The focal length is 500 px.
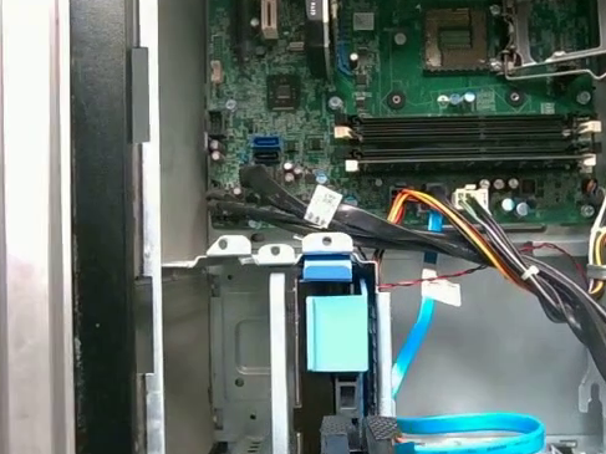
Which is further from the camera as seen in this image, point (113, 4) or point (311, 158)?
point (311, 158)

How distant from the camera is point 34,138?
1.139 ft

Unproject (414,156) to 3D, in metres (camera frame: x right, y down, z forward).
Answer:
(0.069, -0.043, 0.302)

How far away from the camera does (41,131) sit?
34.7 cm

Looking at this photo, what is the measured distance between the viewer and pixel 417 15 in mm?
315

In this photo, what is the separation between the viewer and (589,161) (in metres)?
0.28

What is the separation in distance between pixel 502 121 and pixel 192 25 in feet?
0.64

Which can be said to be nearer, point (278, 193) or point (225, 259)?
point (225, 259)

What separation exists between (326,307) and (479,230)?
12.6 centimetres

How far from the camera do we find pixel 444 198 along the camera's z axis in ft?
0.88

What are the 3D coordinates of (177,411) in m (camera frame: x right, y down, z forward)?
(-0.062, 0.092, 0.244)

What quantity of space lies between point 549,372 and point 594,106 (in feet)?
0.58

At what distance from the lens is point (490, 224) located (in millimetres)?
259

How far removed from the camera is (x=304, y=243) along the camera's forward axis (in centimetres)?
17.0

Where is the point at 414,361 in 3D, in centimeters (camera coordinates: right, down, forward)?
(7.4, 8.9, 32.1)

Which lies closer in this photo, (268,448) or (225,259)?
(225,259)

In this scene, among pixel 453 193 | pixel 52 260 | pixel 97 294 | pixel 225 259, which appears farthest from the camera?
pixel 52 260

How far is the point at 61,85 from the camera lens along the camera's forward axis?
0.35 m

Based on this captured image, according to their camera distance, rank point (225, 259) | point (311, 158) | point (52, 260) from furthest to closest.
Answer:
point (52, 260), point (311, 158), point (225, 259)

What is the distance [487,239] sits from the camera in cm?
25.4

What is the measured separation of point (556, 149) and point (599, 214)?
0.05 metres

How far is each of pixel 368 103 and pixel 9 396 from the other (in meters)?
0.31

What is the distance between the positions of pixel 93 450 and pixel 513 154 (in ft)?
0.85
